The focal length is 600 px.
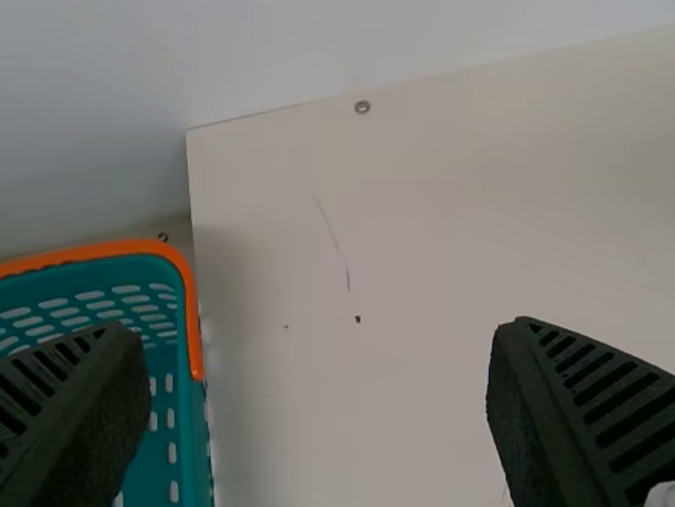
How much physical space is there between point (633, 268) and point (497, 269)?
106mm

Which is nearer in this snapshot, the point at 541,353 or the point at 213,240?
the point at 541,353

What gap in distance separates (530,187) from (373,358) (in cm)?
20.0

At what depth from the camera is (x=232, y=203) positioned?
1.798 ft

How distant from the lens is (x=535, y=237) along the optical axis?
48.6 cm

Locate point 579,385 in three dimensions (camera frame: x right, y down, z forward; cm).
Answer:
(3.9, 2.1, 9.4)

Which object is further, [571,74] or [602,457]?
[571,74]

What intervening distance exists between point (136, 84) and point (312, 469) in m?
0.36

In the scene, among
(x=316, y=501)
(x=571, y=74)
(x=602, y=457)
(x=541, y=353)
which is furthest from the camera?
(x=571, y=74)

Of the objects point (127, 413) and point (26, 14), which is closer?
point (127, 413)

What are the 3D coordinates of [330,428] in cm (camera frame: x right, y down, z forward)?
(-0.5, 13.3, 44.6)

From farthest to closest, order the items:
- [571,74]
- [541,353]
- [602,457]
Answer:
[571,74] > [541,353] > [602,457]

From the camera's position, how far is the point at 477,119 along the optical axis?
1.790 ft

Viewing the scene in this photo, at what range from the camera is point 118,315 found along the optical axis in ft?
1.82

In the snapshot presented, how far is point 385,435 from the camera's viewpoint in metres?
0.44

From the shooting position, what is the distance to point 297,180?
548mm

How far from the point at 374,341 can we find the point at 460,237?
11.4cm

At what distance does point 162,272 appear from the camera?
0.49 metres

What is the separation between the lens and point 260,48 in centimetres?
51.7

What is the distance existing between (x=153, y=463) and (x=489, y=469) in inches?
13.43

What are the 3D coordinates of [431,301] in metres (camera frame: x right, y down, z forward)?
(0.076, 0.039, 0.477)

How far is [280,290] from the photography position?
503 millimetres

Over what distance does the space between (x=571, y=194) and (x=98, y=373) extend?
0.47m
